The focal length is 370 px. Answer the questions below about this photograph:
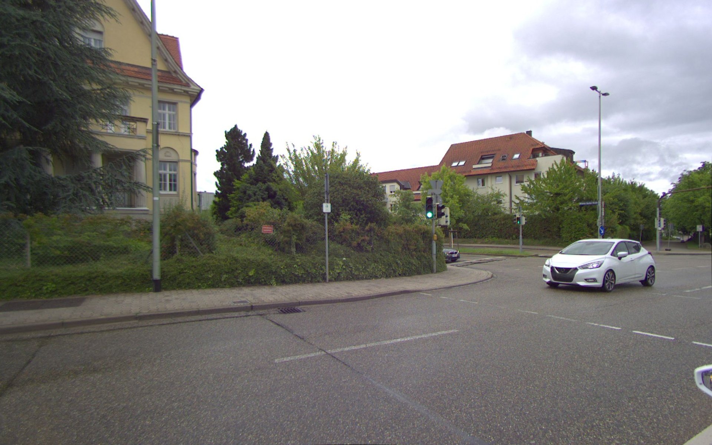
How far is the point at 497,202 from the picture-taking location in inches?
1870

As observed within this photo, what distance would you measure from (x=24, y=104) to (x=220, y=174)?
42.2ft

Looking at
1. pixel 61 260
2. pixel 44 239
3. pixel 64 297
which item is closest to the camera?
pixel 64 297

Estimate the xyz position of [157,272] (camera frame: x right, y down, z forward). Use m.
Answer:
(-4.62, 1.05, 8.39)

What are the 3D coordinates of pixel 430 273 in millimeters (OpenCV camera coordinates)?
(2637, 1715, 13437)

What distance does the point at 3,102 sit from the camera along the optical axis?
8.38 meters

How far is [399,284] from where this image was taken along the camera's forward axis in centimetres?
1013

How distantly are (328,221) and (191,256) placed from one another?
16.6ft

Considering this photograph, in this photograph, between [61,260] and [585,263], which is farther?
[585,263]

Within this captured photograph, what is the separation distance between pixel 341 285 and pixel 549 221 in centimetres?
3346

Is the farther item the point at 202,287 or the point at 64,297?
the point at 202,287

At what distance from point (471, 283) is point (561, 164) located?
32375 mm

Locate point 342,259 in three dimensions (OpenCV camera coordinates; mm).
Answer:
(-493, 1000, 11181)

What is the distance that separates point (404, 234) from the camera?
13643 mm

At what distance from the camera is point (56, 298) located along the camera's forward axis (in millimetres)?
7249

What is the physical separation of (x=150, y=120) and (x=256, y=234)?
4751 millimetres

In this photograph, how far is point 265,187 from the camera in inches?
765

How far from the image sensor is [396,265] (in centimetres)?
1270

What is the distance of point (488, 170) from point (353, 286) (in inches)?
1672

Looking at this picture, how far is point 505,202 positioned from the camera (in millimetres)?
46789

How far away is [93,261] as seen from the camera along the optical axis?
8034mm

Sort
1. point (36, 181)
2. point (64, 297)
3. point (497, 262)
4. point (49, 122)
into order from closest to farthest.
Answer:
1. point (64, 297)
2. point (49, 122)
3. point (36, 181)
4. point (497, 262)
